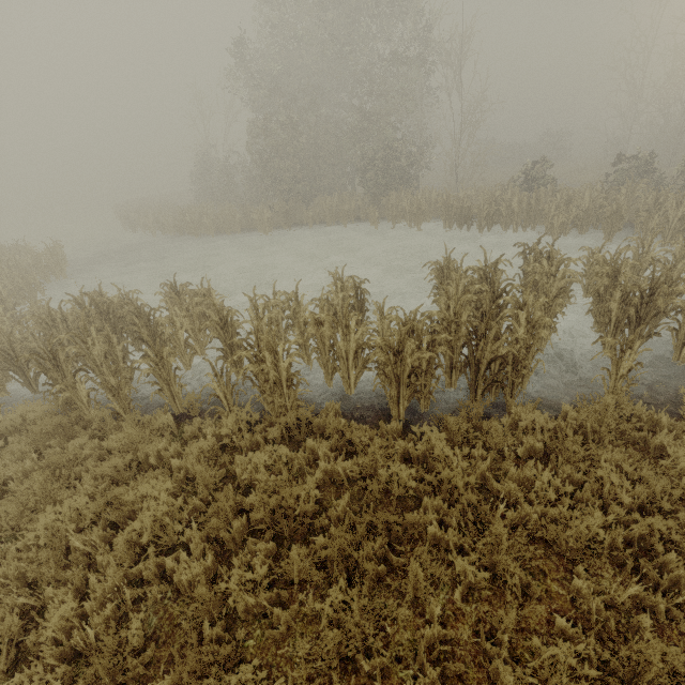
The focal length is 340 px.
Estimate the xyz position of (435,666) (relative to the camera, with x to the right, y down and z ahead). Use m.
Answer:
(0.87, 3.04, 3.21)

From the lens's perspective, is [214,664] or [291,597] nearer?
[214,664]

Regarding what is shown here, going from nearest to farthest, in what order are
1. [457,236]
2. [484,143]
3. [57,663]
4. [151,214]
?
[57,663] → [457,236] → [151,214] → [484,143]

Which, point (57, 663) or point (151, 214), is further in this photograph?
point (151, 214)

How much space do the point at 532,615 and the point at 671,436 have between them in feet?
11.0

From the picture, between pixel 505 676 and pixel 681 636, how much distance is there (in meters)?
1.81

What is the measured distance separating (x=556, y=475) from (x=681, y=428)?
2285mm

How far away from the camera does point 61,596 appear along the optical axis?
3861 millimetres

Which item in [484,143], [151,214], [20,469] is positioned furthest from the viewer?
[484,143]

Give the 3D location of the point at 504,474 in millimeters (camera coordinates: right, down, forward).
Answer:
(2323, 1894, 4906)

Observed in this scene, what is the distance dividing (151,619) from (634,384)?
7545 mm

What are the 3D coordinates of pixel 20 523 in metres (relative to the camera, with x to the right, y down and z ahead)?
(-4.62, 2.60, 4.92)

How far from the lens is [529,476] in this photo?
175 inches

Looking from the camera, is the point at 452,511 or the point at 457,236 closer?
the point at 452,511

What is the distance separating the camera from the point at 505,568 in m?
3.54

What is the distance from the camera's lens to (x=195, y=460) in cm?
507

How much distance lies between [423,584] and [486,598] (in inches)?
28.9

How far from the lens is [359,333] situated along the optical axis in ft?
20.7

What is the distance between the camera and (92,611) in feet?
12.3

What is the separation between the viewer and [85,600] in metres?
4.05
